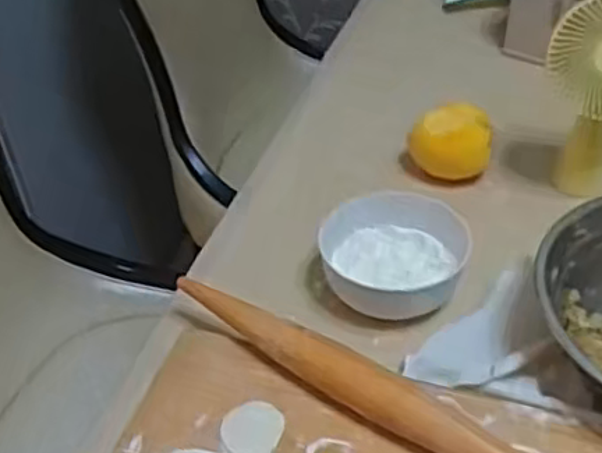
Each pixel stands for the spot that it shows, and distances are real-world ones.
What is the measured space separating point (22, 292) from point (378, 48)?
52.1 cm

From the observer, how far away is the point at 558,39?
601 mm

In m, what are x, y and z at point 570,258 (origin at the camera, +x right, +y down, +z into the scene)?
(0.192, 0.023, 0.559)

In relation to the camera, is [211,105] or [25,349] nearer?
[25,349]

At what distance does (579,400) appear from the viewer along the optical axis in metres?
0.51

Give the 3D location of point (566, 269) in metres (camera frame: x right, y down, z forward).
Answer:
(0.188, 0.031, 0.557)

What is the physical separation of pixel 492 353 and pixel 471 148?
0.685 feet

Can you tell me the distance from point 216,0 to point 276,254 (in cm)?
59.7

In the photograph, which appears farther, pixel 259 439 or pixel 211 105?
pixel 211 105

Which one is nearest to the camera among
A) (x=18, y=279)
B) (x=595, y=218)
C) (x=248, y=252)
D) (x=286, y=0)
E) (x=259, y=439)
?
(x=259, y=439)

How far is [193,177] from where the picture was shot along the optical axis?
1.10 m

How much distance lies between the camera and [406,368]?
1.764ft

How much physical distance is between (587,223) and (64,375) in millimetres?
644

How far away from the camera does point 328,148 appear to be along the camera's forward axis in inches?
38.24

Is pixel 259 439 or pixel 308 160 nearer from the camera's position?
pixel 259 439

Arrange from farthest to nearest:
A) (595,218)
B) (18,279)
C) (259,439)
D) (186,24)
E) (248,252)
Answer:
(186,24) → (18,279) → (248,252) → (595,218) → (259,439)

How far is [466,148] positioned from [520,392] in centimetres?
24.9

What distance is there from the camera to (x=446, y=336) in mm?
560

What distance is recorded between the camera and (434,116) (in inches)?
26.65

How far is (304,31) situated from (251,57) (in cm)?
32.5

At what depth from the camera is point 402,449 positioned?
0.48 metres

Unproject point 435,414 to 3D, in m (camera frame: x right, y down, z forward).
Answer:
(0.081, 0.114, 0.470)

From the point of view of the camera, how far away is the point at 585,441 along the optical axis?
1.559 feet
